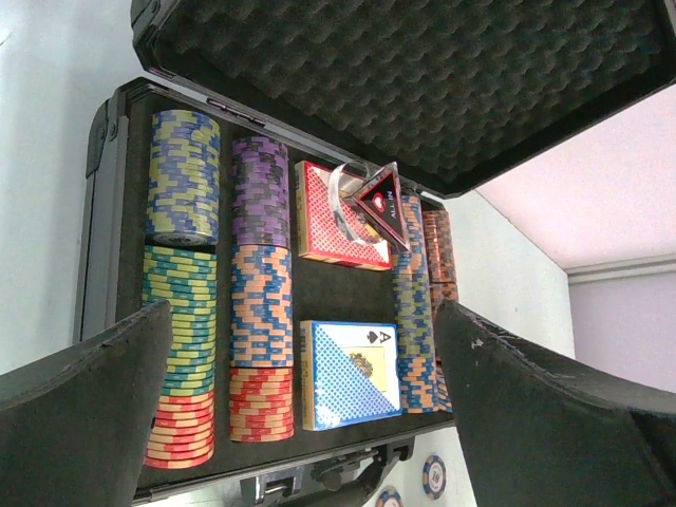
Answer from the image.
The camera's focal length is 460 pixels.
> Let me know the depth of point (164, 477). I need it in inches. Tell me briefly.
In this image, the depth of point (164, 477) is roughly 7.9 in.
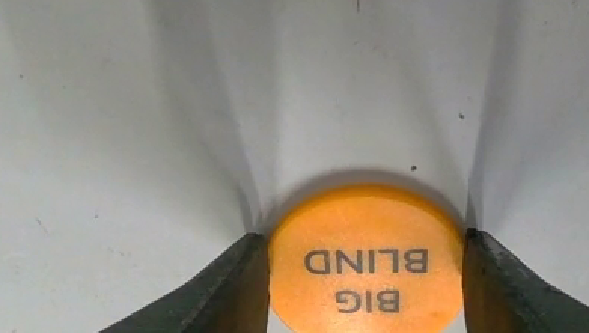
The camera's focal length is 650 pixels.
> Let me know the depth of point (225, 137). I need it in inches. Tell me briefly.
In this image, the depth of point (225, 137) is roughly 5.4 in.
